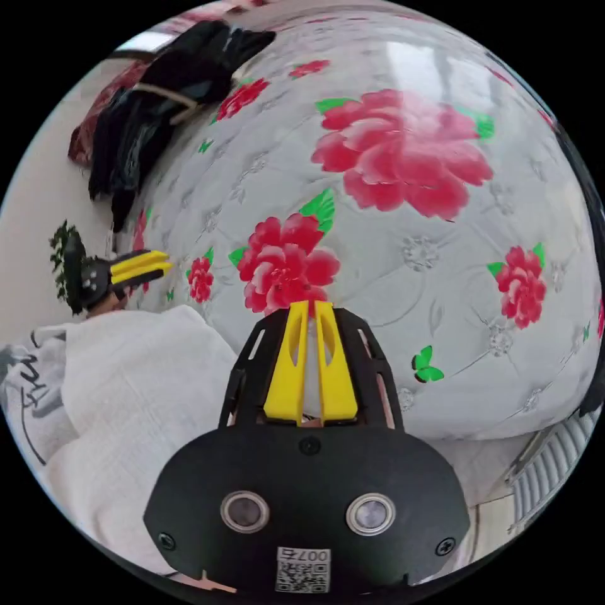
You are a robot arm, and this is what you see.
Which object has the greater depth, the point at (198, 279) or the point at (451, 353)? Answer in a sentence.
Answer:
I'd go with the point at (198, 279).
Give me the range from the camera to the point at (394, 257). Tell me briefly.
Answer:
Approximately 136 mm.
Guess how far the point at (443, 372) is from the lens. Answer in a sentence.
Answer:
It's 124 mm away.
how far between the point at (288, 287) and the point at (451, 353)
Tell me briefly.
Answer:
~172 mm
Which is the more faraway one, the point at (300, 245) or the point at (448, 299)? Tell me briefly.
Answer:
Farther: the point at (300, 245)
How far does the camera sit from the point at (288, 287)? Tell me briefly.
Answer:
185 mm, roughly.
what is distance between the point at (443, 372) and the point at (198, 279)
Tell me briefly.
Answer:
Best guess: 345 mm.
